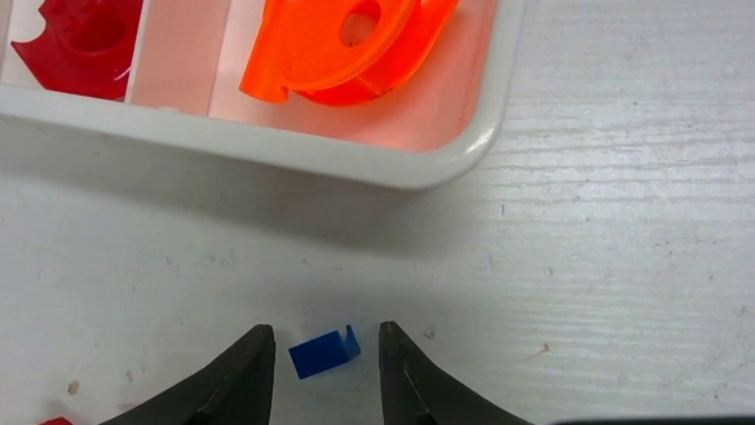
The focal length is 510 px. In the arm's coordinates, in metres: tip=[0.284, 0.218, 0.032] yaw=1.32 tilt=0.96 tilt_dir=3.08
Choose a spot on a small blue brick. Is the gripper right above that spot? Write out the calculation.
Small blue brick: at (325, 352)
Where the gripper would land: (325, 334)
Offset right in the picture ≈ 0.001 m
Offset up in the picture ≈ -0.004 m
Picture right, in the arm's axes = (cos(yaw), sin(yaw)) = (cos(1.32), sin(1.32)) = (0.248, 0.969)
Picture up, in the arm's axes = (-sin(yaw), cos(yaw)) = (-0.969, 0.248)
Move = offset right · picture right + offset up · picture up = 0.001 · (0.248, 0.969) + (-0.004) · (-0.969, 0.248) = (0.004, 0.000) m
Target = tip + move = (0.284, 0.218) + (0.004, 0.000) = (0.288, 0.218) m
Distance to move = √(0.004² + 0.000²) = 0.004 m
Lined up (within 0.02 m)? 0.004 < 0.02, so yes
